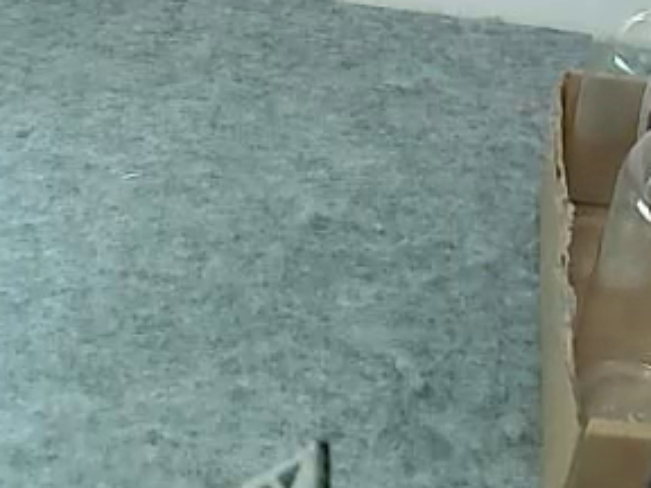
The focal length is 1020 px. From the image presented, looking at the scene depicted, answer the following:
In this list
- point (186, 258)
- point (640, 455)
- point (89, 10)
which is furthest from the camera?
point (89, 10)

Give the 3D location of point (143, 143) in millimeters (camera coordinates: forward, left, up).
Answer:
(394, 67, 37)

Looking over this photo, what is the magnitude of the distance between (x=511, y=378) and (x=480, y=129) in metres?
0.13

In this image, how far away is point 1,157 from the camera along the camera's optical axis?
38.6 cm

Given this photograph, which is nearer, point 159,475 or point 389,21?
point 159,475

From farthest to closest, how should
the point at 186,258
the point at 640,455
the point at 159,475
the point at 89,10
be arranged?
the point at 89,10, the point at 186,258, the point at 159,475, the point at 640,455

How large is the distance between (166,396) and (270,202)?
0.10 meters

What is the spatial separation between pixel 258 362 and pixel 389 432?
0.156ft

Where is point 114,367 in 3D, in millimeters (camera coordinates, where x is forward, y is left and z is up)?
(310, 62, -37)

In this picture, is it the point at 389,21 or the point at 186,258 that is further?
the point at 389,21

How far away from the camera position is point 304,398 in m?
0.30

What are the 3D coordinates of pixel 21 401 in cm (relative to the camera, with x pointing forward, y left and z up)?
(30.0, 8.6, -4.5)

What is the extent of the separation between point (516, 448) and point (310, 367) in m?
0.07

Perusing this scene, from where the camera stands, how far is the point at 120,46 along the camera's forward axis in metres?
0.45

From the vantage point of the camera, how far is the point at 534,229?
1.195 ft

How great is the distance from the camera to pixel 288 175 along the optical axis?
38.4 cm

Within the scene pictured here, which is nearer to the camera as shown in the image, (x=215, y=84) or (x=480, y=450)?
(x=480, y=450)

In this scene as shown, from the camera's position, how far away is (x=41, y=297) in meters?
0.33

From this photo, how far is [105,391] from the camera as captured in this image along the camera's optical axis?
0.993ft

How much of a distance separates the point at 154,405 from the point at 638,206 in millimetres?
148

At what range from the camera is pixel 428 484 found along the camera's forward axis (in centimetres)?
27.8

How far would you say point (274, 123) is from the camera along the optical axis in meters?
0.41

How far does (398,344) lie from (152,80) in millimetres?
171
